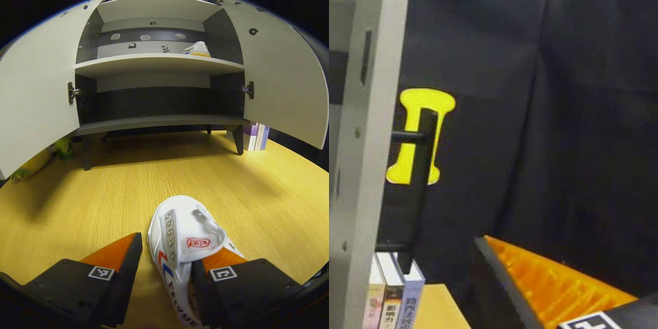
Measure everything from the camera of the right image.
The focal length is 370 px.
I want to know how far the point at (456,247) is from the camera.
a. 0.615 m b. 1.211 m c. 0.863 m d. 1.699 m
b.
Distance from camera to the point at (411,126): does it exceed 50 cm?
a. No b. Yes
b.
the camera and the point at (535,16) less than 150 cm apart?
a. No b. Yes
b.
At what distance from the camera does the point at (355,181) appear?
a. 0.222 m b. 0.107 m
a.
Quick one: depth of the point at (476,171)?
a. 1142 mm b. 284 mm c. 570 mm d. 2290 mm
a.
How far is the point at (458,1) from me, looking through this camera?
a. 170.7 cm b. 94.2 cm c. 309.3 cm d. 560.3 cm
b.
